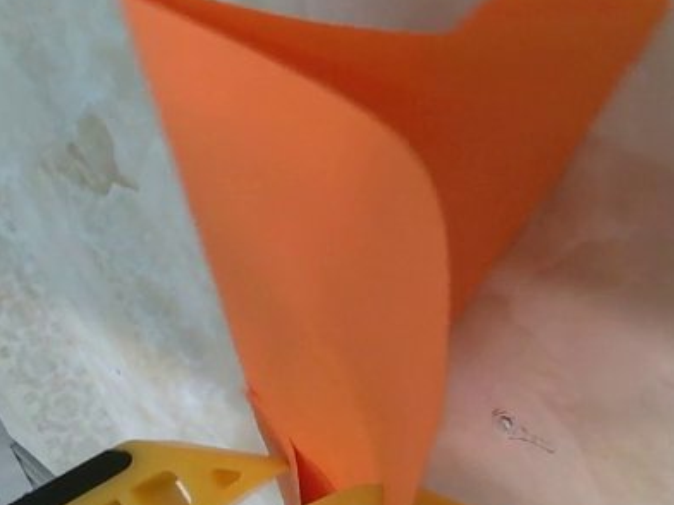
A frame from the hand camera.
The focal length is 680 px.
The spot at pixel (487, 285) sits 4.8 inches from the camera.
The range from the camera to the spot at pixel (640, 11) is 3.2 inches.
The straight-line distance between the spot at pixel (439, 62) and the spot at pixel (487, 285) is 1.9 inches.
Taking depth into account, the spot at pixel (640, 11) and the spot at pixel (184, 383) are 8.5 inches apart.
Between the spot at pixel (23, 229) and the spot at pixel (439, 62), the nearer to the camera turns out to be the spot at pixel (439, 62).
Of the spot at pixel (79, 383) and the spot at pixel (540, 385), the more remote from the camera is the spot at pixel (79, 383).
